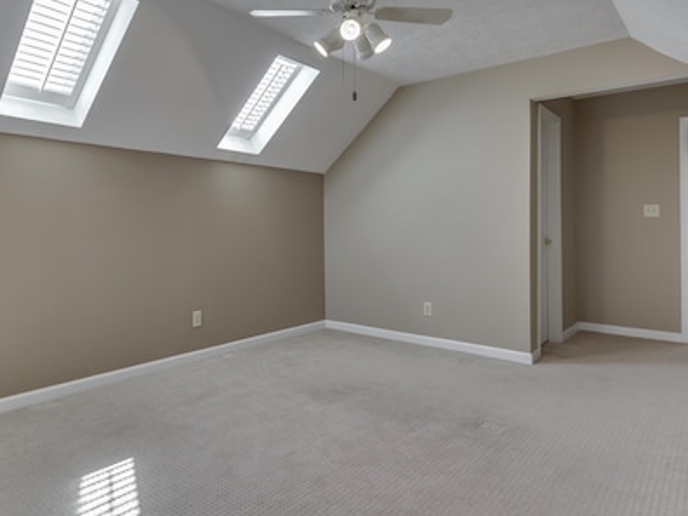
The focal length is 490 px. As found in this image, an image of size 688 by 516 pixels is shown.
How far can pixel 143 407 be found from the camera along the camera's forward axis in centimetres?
305

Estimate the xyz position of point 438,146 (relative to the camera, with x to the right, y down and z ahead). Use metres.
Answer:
(0.85, -1.04, 4.69)

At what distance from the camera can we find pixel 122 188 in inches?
140

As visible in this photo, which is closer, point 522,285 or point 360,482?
point 360,482

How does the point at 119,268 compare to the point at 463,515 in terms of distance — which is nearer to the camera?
the point at 463,515

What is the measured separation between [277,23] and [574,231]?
3.84 meters

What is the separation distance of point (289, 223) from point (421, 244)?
4.35ft

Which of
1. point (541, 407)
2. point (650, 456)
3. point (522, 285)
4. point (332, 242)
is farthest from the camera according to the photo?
point (332, 242)

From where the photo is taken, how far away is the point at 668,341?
5120mm

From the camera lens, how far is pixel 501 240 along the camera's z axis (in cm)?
442

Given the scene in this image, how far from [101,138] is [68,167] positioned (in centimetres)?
31

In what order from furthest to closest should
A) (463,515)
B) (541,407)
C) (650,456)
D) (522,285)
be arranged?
(522,285), (541,407), (650,456), (463,515)

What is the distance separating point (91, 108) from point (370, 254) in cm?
302

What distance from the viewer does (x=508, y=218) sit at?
437cm

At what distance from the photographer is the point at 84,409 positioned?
9.79 ft

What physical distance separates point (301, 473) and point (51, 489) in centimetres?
111

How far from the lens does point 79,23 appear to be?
2783 mm

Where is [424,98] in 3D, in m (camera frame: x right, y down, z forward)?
(0.74, -1.52, 4.75)

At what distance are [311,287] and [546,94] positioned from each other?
112 inches

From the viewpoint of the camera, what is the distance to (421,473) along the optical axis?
7.84 feet

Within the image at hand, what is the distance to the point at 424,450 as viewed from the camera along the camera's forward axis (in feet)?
8.60

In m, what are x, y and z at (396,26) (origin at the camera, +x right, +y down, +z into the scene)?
(0.35, -1.60, 3.41)

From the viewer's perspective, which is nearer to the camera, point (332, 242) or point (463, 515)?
point (463, 515)
